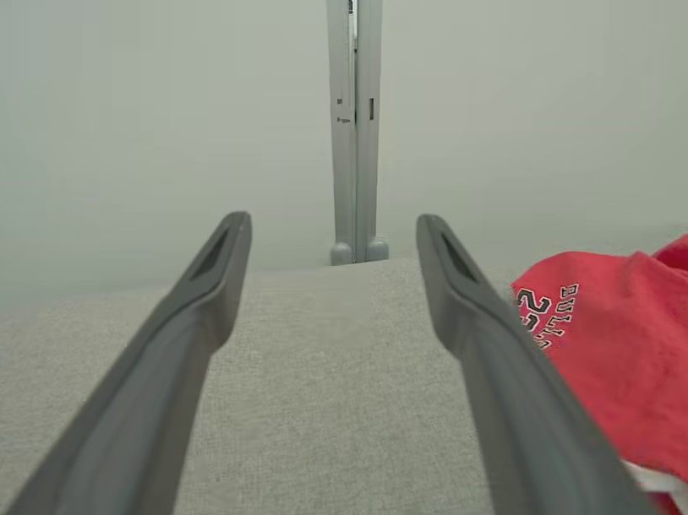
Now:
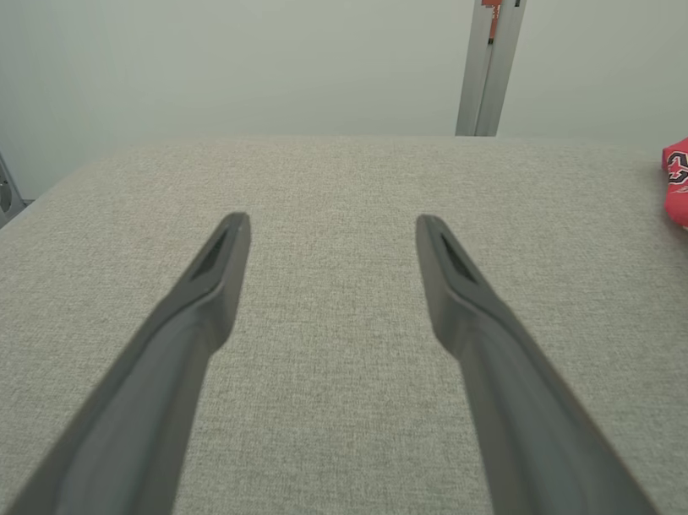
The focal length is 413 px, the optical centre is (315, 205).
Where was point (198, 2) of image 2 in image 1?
[35, 140]
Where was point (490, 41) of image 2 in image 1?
[353, 157]
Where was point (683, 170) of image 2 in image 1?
[531, 313]
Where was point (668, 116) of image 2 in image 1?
[524, 204]
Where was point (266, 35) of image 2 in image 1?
[118, 166]
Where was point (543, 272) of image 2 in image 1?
[395, 502]
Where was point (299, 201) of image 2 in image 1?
hidden
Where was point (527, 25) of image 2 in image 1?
[382, 138]
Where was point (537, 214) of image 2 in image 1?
[391, 397]
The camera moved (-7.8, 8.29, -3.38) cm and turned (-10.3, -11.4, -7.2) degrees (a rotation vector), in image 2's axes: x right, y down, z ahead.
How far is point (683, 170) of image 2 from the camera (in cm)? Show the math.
Same point in image 1: (531, 313)
Lens distortion: too large to triangulate
Depth ≈ 32.5 cm
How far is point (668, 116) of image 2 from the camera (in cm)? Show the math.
Same point in image 1: (524, 204)
Lens distortion: too large to triangulate
Depth ≈ 72.0 cm
